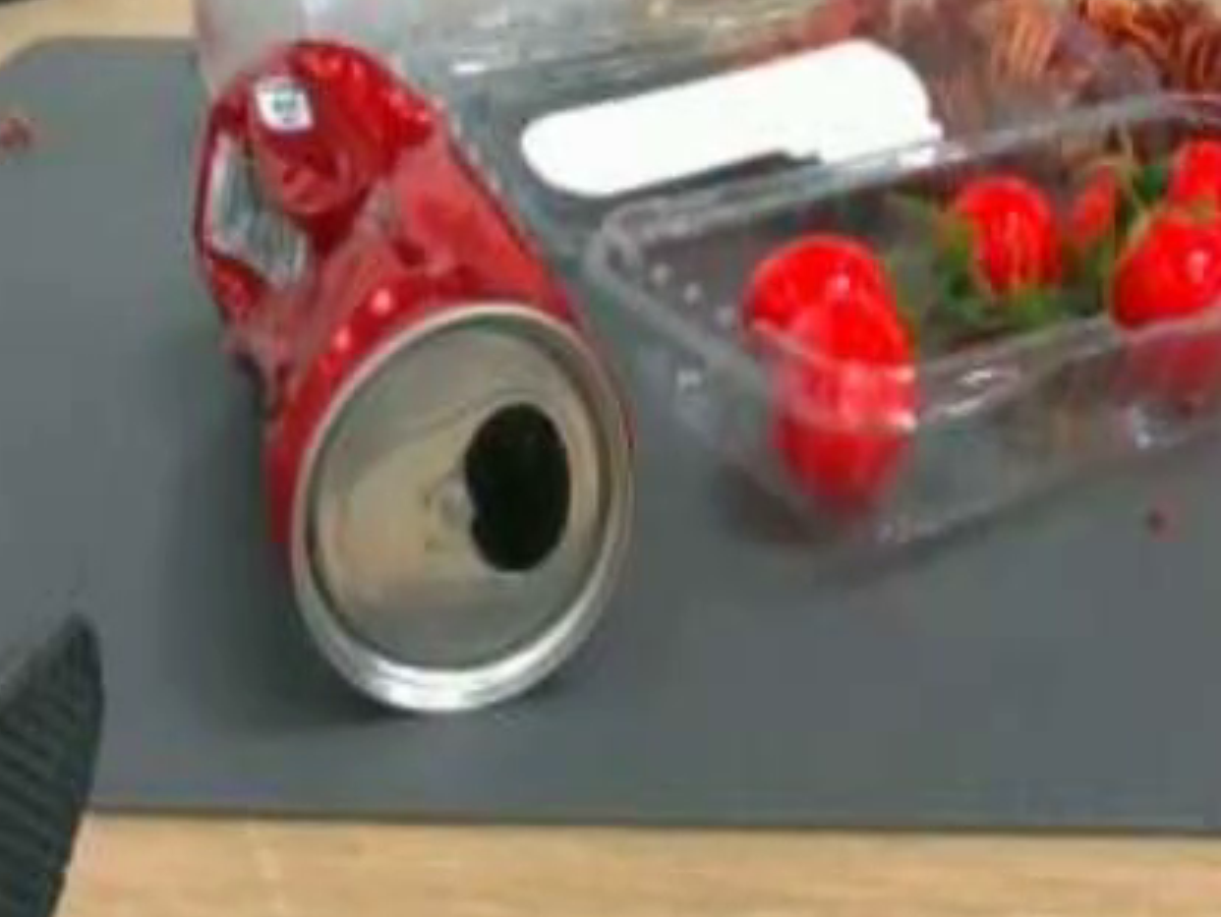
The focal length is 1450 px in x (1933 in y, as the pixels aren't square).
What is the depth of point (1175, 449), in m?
0.301
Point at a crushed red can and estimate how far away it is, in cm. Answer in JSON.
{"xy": [443, 417], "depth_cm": 21.3}
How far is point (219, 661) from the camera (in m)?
0.239
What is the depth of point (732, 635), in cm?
24.7
